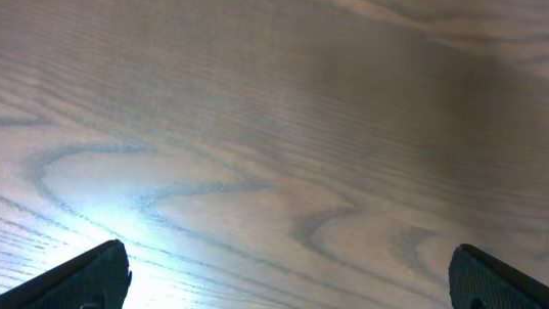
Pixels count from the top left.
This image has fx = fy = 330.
Operator: What's the distance to the spot at pixel x=53, y=73 from the camera position? Report lengths in cm. A rough figure will do.
Robot: 29 centimeters.
Operator: What's the distance to the spot at pixel x=261, y=307 from the camera position? Report lengths in cm. A rough figure will do.
Robot: 29 centimeters.
Operator: What's the distance to the spot at pixel x=193, y=288 from the camera position? Report lengths in cm. A rough figure will do.
Robot: 29 centimeters.
Operator: What's the distance to the spot at pixel x=16, y=139 from the camera position? Report lengths in cm. A rough figure will do.
Robot: 29 centimeters.
Operator: What's the distance to the spot at pixel x=83, y=7 from the camera position? Report lengths in cm. A rough figure will do.
Robot: 30 centimeters.
Operator: What's the distance to the spot at pixel x=107, y=178 from the camera position? Report lengths in cm. A rough figure will do.
Robot: 29 centimeters.
Operator: Distance of the spot at pixel x=21, y=24 from camera < 20 centimeters?
Robot: No.
